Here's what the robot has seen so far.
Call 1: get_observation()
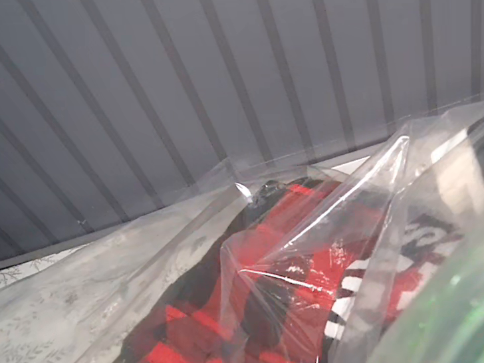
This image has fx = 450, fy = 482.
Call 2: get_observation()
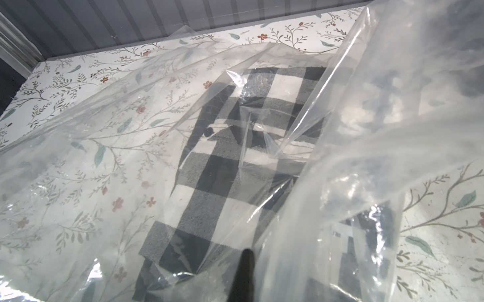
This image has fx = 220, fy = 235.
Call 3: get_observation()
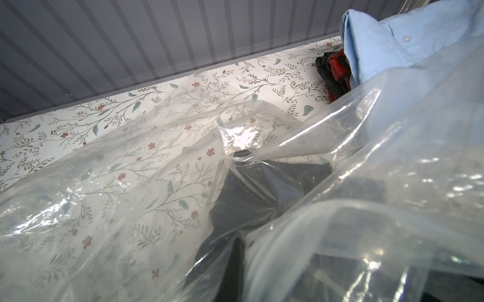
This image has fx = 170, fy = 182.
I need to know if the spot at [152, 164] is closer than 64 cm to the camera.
yes
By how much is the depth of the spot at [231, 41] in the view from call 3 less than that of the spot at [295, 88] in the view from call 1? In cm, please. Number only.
10.0
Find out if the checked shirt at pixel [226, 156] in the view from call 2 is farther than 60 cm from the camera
no
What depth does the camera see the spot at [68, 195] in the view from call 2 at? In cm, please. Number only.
31.7
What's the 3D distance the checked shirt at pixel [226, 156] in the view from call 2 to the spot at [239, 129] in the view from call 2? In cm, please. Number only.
3.8
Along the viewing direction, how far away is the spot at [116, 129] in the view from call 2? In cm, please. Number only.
35.9
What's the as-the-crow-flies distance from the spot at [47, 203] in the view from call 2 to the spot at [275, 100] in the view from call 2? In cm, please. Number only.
33.2
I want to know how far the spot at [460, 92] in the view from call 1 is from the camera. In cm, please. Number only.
53.5
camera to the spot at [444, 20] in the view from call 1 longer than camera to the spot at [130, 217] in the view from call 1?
no
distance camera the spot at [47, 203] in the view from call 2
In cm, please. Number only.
31.8
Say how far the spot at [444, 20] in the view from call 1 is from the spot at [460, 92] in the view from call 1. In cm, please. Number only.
9.1
